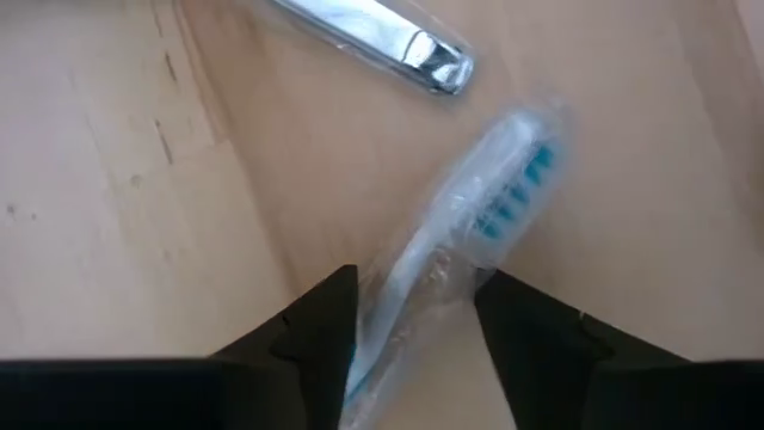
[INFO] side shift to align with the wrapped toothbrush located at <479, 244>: Right: 1 cm
